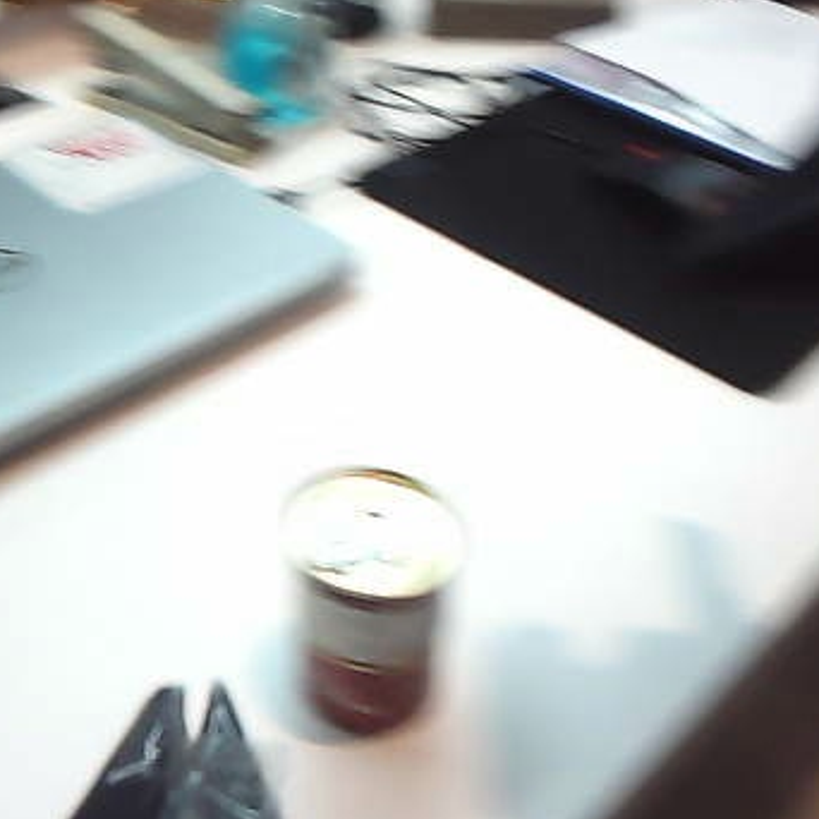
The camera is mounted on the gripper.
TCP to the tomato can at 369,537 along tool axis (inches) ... 8.0
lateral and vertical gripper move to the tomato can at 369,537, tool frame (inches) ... right by 1.2; down by 6.2
